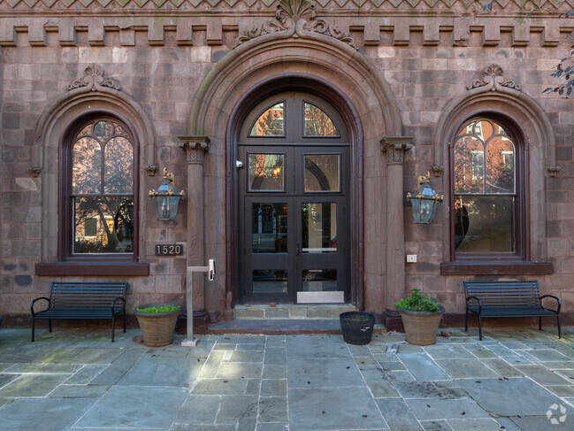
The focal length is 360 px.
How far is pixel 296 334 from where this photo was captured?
6.45m

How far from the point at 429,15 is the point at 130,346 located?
26.2 feet

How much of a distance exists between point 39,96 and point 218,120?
3.46 m

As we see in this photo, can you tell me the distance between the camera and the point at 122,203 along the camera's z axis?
722 centimetres

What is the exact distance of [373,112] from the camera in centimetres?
691

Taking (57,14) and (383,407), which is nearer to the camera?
(383,407)

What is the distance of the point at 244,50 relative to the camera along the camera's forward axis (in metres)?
6.76

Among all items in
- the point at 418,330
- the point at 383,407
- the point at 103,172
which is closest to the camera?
the point at 383,407

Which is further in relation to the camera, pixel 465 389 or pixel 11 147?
pixel 11 147

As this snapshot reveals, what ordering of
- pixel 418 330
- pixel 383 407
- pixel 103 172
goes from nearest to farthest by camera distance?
1. pixel 383 407
2. pixel 418 330
3. pixel 103 172

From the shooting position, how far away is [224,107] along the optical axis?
6.93 m

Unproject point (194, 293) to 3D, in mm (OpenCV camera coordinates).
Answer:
(-1692, 1416, 6576)

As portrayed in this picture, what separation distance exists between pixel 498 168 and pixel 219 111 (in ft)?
18.6

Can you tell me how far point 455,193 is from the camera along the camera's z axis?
7.14 metres

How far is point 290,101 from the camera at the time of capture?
7379mm

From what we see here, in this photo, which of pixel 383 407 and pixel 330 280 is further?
pixel 330 280

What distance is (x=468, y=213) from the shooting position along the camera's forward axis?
7.28m

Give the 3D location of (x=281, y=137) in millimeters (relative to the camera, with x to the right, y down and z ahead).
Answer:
(-109, -1579, 7324)

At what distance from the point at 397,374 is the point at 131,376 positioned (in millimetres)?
3590

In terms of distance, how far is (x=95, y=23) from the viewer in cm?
681

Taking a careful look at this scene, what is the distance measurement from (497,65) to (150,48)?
664 cm

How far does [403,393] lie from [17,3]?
30.3 ft

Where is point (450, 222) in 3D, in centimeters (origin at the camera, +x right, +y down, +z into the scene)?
(317, 14, 701)
